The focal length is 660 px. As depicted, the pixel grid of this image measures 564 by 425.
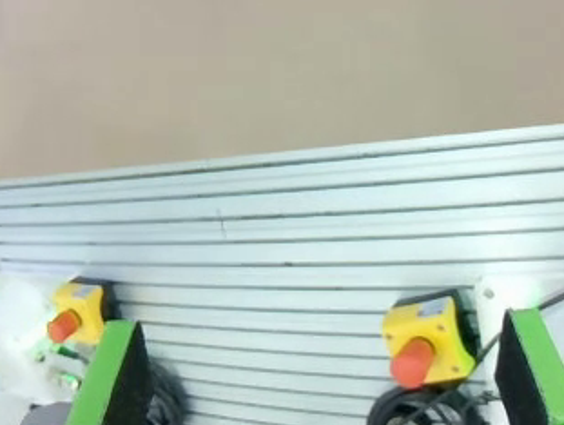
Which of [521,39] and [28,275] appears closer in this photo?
[521,39]

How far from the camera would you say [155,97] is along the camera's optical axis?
0.570m

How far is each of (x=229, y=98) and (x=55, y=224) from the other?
49.2cm

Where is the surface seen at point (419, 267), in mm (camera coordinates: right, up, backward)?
(143, -59, -673)

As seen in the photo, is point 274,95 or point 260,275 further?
point 260,275

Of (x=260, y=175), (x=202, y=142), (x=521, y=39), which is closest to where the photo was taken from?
(x=521, y=39)

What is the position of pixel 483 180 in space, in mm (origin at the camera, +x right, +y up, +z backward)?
(191, 28, -604)

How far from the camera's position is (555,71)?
0.410m

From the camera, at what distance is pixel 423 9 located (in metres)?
0.435

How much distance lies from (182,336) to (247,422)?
0.499 ft

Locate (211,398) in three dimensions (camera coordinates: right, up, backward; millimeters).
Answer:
(-101, -266, -909)

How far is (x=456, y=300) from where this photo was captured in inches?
26.16

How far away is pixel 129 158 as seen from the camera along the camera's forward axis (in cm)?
61.2

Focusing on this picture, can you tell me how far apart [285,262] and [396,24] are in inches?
14.40

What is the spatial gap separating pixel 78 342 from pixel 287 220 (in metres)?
0.433

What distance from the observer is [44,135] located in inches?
25.83

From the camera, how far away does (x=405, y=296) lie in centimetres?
69.5

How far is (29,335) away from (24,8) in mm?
508

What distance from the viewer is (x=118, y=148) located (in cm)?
61.3

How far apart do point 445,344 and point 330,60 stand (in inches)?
12.10

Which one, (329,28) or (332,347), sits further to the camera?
(332,347)

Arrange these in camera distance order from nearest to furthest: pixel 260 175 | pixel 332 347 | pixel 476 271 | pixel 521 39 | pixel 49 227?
1. pixel 521 39
2. pixel 476 271
3. pixel 260 175
4. pixel 332 347
5. pixel 49 227

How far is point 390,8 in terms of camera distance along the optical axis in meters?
0.445
